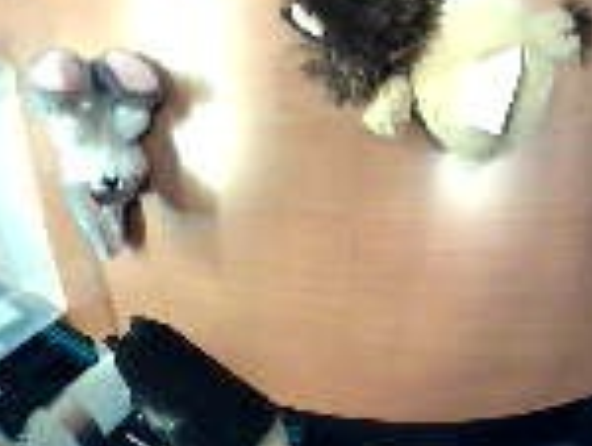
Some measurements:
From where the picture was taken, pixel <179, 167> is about 25cm away.
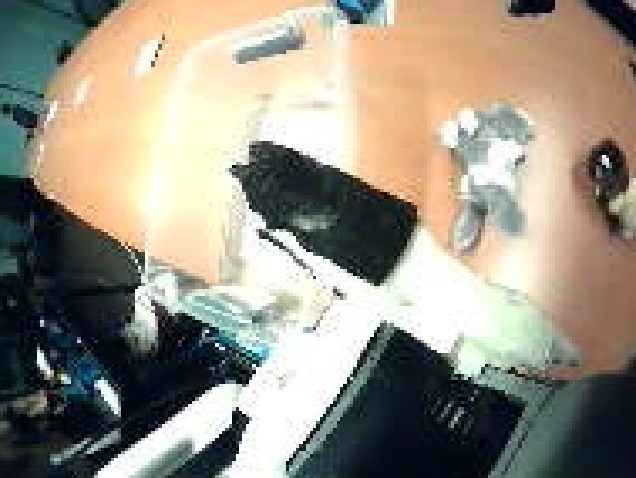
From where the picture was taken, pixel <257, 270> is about 48cm away.
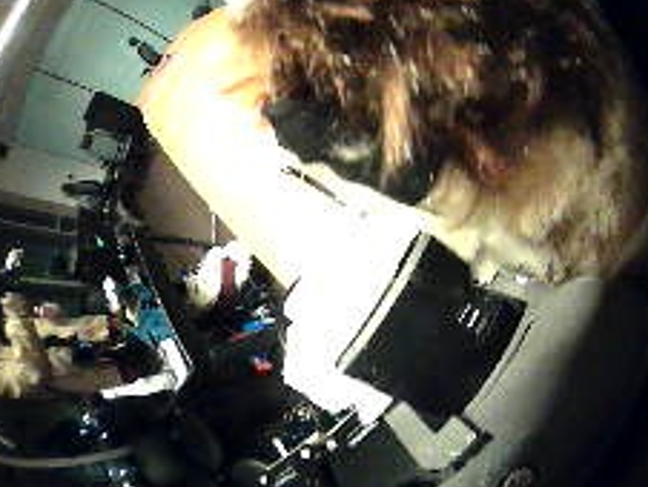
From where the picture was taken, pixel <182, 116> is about 97cm away.
